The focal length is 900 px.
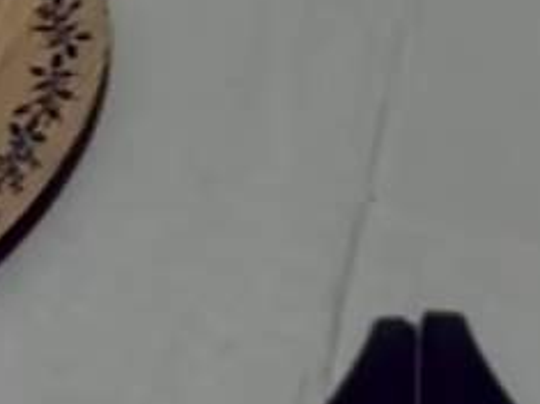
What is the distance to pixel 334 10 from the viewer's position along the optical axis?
0.413m

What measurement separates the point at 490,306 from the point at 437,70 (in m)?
0.124

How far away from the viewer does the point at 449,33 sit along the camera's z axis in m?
0.408

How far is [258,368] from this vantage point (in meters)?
0.290

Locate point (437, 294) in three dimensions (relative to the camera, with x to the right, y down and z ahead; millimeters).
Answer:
(59, 34, 315)

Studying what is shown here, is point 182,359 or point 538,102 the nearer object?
point 182,359

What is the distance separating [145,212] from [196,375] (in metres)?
0.070

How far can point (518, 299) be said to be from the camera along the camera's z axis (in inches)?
12.45

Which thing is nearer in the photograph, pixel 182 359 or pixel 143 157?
pixel 182 359

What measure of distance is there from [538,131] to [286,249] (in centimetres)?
13.0

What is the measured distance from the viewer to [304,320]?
30.3 cm

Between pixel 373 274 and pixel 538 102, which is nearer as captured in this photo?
pixel 373 274

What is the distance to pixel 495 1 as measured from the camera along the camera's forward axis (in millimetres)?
430

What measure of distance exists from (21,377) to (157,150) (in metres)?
0.109

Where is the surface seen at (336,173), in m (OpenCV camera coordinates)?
(0.026, -0.011, 0.348)

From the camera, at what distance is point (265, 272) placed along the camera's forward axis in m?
0.315

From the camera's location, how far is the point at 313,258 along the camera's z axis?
0.320 m

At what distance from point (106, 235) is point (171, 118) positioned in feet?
0.208

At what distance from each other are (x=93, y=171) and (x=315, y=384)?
0.394ft

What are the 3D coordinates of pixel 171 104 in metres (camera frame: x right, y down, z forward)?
(-0.041, -0.039, 0.366)

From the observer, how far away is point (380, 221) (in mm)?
334
